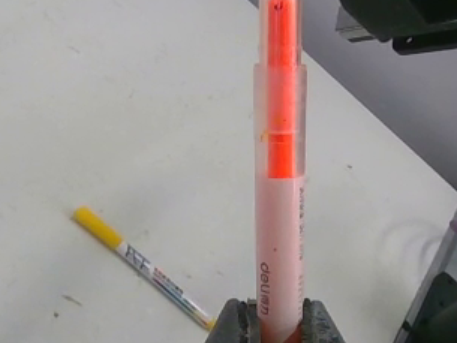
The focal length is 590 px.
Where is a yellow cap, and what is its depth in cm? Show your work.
Location: (84, 216)
Endpoints: (76, 210), (119, 245)
Span in the image = sqrt((119 - 76)**2 + (245 - 210)**2) = 55 px
Actual span ~ 4.3 cm
Distance = focal length * actual span / span in the image = 590 * 4.3 / 55 = 46.1 cm
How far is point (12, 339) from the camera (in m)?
0.383
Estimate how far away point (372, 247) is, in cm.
62.3
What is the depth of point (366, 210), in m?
0.653
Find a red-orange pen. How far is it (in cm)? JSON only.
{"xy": [277, 74], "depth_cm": 10.8}
